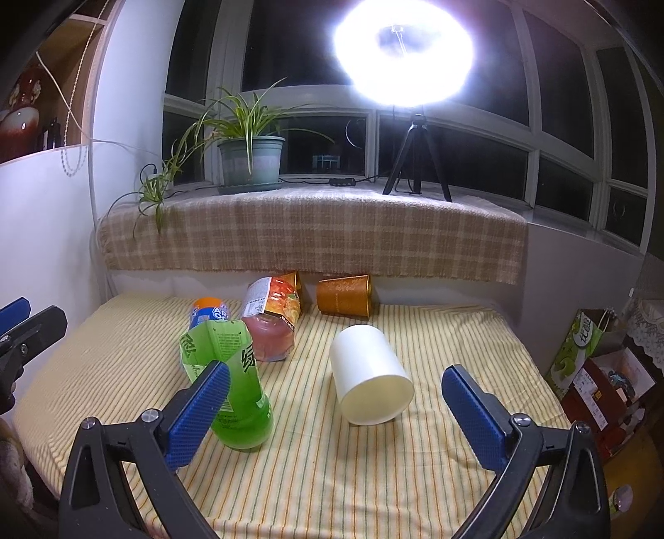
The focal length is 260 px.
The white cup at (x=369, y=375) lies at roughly 21.3 cm from the camera.
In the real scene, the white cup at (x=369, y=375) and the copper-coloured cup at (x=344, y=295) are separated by 20.3 cm, point to point.
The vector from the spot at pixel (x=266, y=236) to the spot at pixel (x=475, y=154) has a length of 113.5 cm.
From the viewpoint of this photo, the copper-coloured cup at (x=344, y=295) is 40.4 cm away.
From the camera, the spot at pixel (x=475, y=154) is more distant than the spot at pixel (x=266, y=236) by 56.6 cm.
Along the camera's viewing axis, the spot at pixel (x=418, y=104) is 38.5 cm out.
